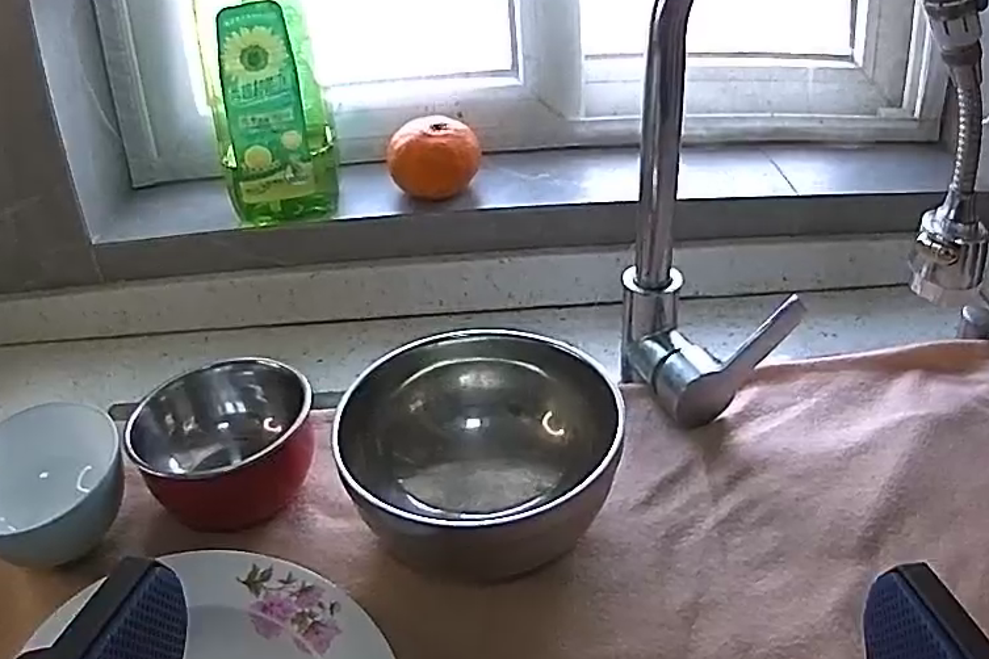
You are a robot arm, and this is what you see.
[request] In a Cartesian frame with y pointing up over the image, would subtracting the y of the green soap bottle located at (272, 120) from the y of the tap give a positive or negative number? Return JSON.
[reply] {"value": "negative"}
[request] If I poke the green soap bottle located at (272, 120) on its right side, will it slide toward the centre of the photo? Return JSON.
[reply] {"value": "no"}
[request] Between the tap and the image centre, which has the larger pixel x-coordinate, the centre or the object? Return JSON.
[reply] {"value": "the object"}
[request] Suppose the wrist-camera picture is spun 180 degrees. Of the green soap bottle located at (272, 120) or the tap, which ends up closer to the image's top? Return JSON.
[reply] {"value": "the tap"}
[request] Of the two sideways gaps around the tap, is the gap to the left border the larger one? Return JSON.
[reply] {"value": "yes"}
